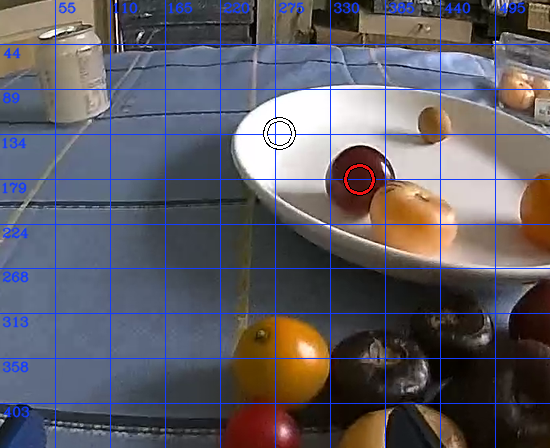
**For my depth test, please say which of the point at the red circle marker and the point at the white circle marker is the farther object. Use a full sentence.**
For the point at the red circle marker versus the point at the white circle marker, the deeper object is the point at the white circle marker.

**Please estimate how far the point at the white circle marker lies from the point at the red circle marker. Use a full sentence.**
The point at the white circle marker and the point at the red circle marker are 0.101 m apart.

